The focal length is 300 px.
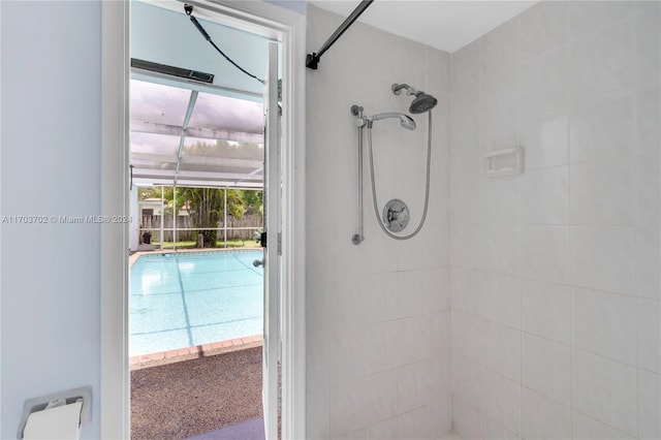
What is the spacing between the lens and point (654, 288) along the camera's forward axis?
3.32 ft

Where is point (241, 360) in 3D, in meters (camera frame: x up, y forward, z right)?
(-1.18, 2.53, -0.75)

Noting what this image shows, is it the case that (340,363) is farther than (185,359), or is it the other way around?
(185,359)

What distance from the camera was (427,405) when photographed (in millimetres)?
1653

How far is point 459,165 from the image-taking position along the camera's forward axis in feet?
5.58

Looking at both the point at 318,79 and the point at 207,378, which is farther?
the point at 207,378

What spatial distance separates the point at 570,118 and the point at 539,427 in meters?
1.32

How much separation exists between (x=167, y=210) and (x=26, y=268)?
9.45 meters

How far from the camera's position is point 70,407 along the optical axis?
0.90 metres

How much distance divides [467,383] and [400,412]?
41cm

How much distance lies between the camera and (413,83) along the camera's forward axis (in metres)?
1.63

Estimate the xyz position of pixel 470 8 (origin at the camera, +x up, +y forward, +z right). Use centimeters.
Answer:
(96, 138, 64)

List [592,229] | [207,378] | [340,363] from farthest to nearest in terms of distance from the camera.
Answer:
[207,378], [340,363], [592,229]

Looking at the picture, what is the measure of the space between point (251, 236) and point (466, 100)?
29.5ft

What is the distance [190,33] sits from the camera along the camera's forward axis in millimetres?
1508

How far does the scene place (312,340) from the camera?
4.46ft

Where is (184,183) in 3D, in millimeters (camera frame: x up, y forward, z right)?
(957, 7930, -3816)

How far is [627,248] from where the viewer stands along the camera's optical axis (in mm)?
1073

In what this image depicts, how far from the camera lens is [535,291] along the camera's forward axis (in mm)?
1353

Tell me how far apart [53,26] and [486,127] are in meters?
1.76

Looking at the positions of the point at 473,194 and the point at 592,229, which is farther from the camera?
the point at 473,194

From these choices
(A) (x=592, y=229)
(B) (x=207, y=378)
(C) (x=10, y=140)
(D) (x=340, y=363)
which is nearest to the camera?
(C) (x=10, y=140)

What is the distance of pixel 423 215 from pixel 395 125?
486 mm
